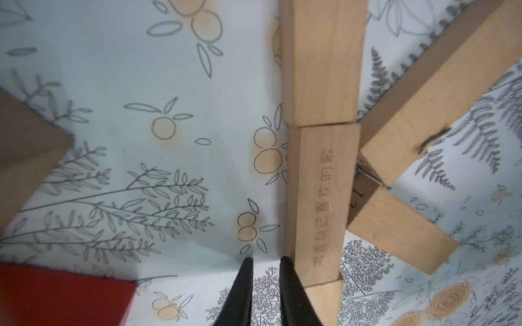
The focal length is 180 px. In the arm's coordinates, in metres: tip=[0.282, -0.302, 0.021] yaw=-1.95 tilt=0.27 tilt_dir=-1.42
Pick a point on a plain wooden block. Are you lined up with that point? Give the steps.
Plain wooden block: pixel (323, 27)
Where the gripper would land: (262, 259)
Gap right in the image ≈ 0.016 m
Gap up in the image ≈ 0.097 m
Image right, in the arm's axes = (cos(yaw), sin(yaw)) = (cos(-1.95), sin(-1.95)) = (-0.370, -0.929)
Image up, in the arm's axes = (-sin(yaw), cos(yaw)) = (0.929, -0.370)
Move = gap right × image right + gap up × image up = 0.016 × (-0.370, -0.929) + 0.097 × (0.929, -0.370) = (0.084, -0.051) m
New position = tip + move = (0.282, -0.302) + (0.084, -0.051) = (0.366, -0.353) m
Length of the move = √(0.084² + (-0.051)²) = 0.098 m
Lined up (within 0.02 m)? 0.098 ≥ 0.02, so no
